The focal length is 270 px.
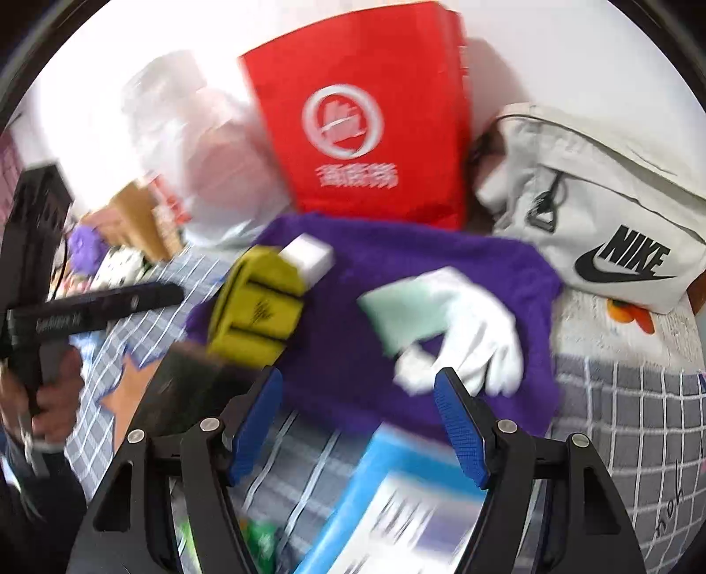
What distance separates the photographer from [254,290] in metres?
0.24

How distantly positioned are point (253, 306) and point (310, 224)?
148mm

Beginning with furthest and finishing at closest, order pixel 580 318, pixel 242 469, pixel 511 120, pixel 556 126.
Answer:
pixel 580 318 → pixel 511 120 → pixel 556 126 → pixel 242 469

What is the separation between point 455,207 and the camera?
26.7 centimetres

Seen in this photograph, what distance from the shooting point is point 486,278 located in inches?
9.98

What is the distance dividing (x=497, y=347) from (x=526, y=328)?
4.9 cm

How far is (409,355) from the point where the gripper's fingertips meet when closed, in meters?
0.09

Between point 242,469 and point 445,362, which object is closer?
point 242,469

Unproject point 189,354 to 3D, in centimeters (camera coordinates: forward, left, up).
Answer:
(20.5, 15.1, -4.8)

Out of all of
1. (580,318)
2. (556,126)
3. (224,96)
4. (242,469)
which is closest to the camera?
(242,469)

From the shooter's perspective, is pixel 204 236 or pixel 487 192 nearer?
pixel 487 192

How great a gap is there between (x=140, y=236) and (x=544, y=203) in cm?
105.3

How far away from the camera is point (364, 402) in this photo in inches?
8.29

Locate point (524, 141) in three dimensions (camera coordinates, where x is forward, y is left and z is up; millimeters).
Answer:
(186, -155, 147)

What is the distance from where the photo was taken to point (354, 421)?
6.88 inches

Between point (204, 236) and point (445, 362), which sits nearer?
point (445, 362)

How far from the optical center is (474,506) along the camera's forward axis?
103mm

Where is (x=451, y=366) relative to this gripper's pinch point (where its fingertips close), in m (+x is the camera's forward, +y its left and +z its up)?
(0.063, -0.069, -0.013)

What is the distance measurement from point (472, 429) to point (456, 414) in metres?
0.01

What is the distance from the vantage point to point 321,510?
0.16 meters

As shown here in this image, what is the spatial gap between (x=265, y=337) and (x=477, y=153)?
12.00 inches

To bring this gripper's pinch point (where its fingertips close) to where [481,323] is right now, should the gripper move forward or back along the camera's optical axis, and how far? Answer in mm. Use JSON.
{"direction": "forward", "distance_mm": 57}

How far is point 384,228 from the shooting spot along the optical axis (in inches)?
11.77

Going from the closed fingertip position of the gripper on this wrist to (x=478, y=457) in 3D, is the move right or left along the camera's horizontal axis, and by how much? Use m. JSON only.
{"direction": "right", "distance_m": 0.034}

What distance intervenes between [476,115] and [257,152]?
1.019 ft

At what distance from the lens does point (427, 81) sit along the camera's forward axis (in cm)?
17.1

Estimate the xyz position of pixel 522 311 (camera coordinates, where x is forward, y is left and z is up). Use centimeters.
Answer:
(20.9, -14.5, -1.0)
